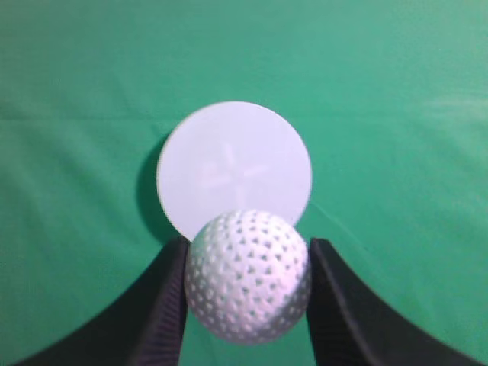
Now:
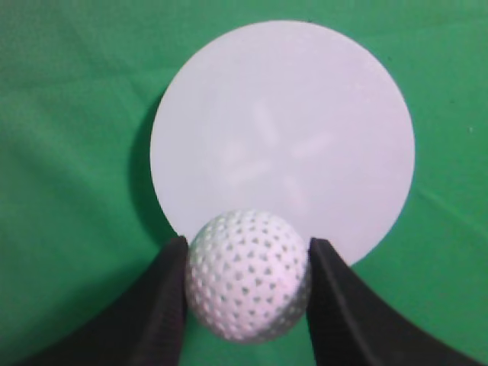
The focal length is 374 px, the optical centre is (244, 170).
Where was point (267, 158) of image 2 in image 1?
[228, 175]
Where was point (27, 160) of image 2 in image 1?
[70, 164]
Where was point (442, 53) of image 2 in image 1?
[327, 130]
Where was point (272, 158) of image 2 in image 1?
[232, 175]
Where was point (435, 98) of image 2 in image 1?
[323, 153]
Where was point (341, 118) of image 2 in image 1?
[272, 157]
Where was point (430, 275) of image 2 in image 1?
hidden
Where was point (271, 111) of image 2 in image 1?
[234, 149]
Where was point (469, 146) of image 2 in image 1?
[339, 180]
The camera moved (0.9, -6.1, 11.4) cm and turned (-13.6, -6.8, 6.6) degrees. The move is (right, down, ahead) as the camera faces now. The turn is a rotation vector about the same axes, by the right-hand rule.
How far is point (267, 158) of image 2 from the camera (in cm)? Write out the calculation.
Same point in image 1: (228, 175)
Lens distortion: small
With the camera's turn undone = (228, 175) rotated by (13.6, 6.8, -6.6) degrees = (268, 84)
Parallax in y = 84 - 158 = -74 px
Pixels from centre = 84 - 170 = -86 px
Depth = (focal length * move down - pixels from centre * move ahead) / parallax = (374 * (-6.1) - (-86) * 11.4) / (-74) = (-2281.4 - (-980.4)) / (-74) = -1301 / (-74) = 17.6 cm
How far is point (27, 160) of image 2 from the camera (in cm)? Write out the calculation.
Same point in image 1: (70, 164)
Lens distortion: small
With the camera's turn undone = (70, 164) rotated by (13.6, 6.8, -6.6) degrees = (113, 93)
Parallax in x = 113 - 27 = 86 px
Pixels from centre = 113 - 244 = -131 px
Depth = (focal length * move right - pixels from centre * move ahead) / parallax = (374 * 0.9 - (-131) * 11.4) / 86 = (336.6 - (-1493.4)) / 86 = 1830 / 86 = 21.3 cm
